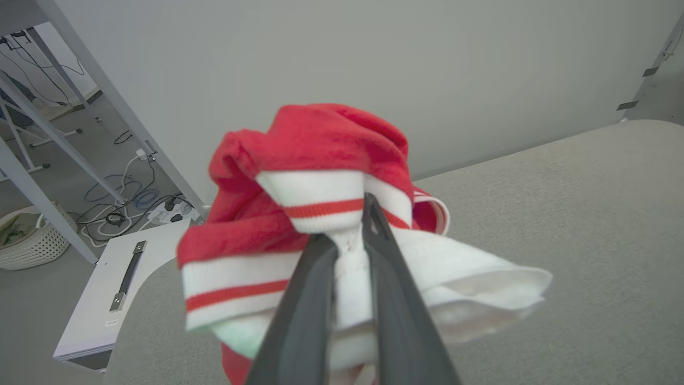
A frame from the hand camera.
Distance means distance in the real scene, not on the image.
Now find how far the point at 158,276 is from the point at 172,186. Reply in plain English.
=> Taking depth into account, the point at 172,186 and the point at 158,276 are 0.898m apart.
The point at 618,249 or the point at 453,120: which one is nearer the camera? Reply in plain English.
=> In the comparison between the point at 618,249 and the point at 453,120, the closer to the camera is the point at 618,249.
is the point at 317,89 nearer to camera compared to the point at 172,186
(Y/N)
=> Y
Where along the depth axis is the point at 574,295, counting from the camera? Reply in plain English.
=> The camera is separated from the point at 574,295 by 0.281m.
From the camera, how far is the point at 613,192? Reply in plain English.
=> The range from the camera to the point at 613,192 is 0.375m.
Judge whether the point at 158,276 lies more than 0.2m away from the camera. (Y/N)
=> Y
